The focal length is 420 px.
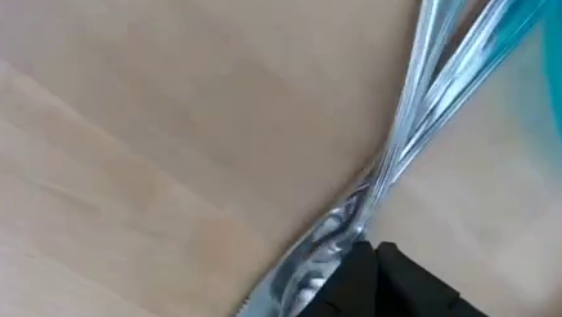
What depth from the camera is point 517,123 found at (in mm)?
142

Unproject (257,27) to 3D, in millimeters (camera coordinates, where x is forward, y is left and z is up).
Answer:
(130, 6, 39)

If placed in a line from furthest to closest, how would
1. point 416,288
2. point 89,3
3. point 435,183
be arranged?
point 435,183 > point 89,3 > point 416,288

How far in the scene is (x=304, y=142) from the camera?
140mm

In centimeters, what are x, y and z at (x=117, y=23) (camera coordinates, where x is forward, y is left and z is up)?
(12.8, 4.6, 3.8)

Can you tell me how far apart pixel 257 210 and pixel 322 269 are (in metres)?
0.034

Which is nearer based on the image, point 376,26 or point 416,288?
point 416,288

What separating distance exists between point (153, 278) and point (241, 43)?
8.7 centimetres

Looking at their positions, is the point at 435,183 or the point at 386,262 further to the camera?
the point at 435,183

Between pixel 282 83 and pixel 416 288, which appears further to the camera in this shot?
pixel 282 83

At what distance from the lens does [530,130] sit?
5.63 inches

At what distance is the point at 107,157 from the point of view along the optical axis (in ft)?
0.455

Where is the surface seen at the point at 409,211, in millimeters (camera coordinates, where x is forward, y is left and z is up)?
(150, -48, -20)

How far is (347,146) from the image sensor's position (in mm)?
141

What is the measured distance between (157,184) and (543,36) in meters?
0.138

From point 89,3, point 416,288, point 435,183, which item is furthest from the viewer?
point 435,183

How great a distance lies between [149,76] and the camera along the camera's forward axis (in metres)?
0.133

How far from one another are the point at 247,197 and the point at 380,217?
48mm

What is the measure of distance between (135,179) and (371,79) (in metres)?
0.083

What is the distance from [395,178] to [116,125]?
0.093 m

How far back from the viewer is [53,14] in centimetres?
12.7

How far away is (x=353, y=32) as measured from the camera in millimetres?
131

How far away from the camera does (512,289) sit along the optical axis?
0.531 feet
